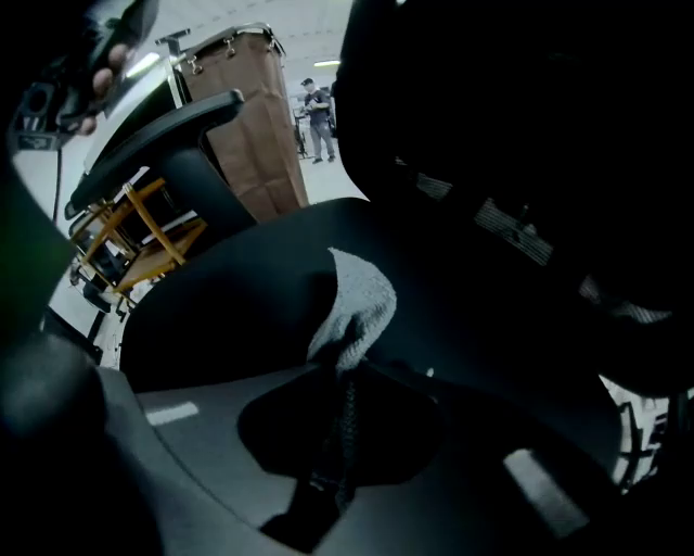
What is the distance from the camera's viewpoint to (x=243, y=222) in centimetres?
21.6

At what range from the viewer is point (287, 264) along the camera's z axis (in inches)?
6.83

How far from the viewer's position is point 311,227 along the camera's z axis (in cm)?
20.6

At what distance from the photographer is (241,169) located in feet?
1.568

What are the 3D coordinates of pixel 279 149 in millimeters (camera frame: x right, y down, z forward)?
(-239, -442, 457)

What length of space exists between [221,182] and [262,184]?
1.545 ft

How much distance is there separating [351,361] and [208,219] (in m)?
0.254

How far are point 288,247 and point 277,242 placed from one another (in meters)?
0.018

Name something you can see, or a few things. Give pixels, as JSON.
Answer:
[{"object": "cloth", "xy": [355, 299]}]

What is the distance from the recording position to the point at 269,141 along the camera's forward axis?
43.3 centimetres

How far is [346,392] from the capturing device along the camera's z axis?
0.313ft

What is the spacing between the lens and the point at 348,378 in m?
0.098

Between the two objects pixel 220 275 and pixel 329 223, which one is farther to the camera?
pixel 329 223

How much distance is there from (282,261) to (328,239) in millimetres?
60

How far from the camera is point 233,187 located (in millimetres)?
505

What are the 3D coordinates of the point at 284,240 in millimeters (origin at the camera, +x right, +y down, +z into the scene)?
(-78, -45, 192)
